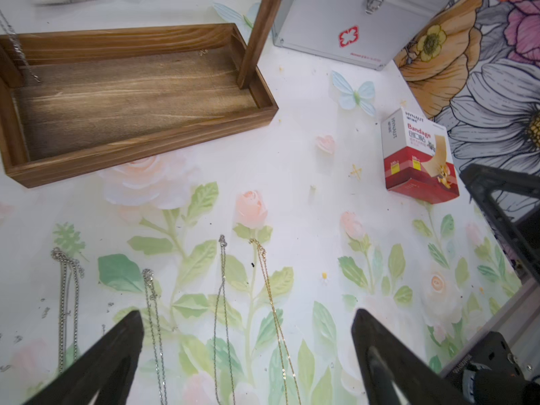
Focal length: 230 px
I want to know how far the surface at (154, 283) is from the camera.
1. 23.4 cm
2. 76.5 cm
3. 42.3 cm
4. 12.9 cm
1

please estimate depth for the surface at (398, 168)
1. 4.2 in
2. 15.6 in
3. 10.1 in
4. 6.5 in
2

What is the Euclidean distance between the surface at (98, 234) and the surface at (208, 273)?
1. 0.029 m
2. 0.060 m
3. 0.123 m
3

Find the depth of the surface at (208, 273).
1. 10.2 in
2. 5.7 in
1

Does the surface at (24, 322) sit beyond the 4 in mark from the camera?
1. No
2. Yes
2

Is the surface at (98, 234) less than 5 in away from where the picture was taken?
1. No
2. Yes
1

